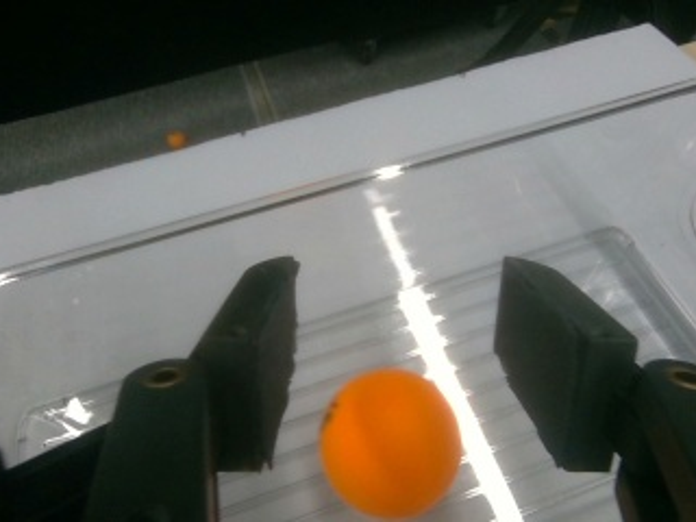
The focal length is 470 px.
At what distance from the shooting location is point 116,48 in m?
0.993

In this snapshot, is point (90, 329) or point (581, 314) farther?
point (90, 329)

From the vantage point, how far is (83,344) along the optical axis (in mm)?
186

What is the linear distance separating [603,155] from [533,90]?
8.1 centimetres

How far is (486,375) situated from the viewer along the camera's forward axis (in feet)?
0.558

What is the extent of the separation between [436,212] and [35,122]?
132.1 centimetres

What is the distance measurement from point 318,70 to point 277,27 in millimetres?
187

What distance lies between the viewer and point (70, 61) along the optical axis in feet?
3.215

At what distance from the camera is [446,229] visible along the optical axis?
0.668ft

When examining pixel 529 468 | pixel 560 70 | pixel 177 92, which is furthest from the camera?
pixel 177 92

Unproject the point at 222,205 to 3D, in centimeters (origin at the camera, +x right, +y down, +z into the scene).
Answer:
(-5.8, -2.6, 22.3)

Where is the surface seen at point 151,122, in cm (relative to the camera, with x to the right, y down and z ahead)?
(-48.7, -34.2, 117.6)

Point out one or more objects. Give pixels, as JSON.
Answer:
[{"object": "clear plastic tray", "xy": [594, 164]}, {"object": "orange ball", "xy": [390, 442]}]

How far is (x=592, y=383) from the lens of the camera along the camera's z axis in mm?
67

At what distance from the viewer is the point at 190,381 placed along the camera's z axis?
70 mm

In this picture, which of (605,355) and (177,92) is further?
(177,92)

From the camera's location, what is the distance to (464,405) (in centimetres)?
16.5

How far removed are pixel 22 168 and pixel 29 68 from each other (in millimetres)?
262
